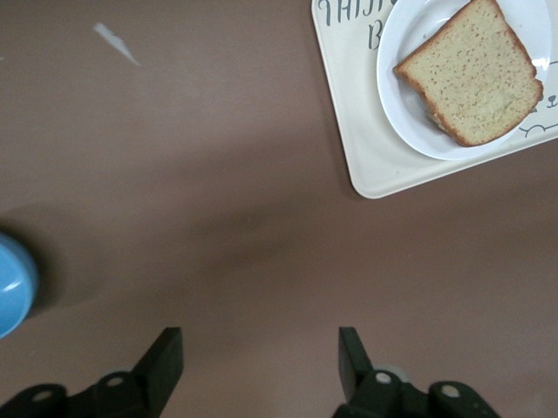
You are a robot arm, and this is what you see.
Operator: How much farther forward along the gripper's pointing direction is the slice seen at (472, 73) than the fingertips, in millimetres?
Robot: 224 mm in the pointing direction.
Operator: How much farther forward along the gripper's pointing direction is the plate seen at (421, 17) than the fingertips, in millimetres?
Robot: 257 mm in the pointing direction.
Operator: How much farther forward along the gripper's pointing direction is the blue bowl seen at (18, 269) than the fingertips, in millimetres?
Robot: 190 mm in the pointing direction.
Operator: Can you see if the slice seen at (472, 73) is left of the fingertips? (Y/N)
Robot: N
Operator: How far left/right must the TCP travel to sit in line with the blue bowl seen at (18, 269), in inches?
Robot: Something like 10.6 in to the left.
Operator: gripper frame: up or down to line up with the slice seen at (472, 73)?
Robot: It's up in the gripper's frame.
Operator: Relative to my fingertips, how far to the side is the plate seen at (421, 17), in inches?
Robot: Estimate: 6.9 in to the right.
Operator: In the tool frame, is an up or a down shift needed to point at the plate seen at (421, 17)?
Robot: Go up.
